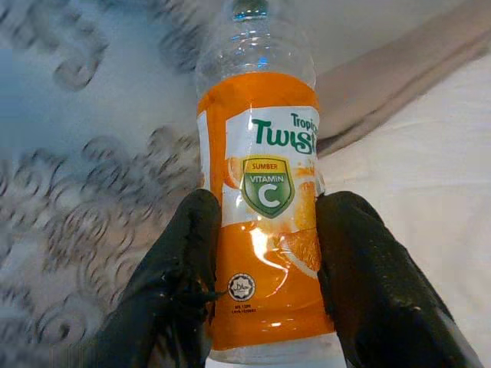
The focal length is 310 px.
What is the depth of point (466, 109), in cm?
39.6
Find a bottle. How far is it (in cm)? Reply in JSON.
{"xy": [258, 109], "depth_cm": 11.3}
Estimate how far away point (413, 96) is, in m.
0.442
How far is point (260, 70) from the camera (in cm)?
12.0
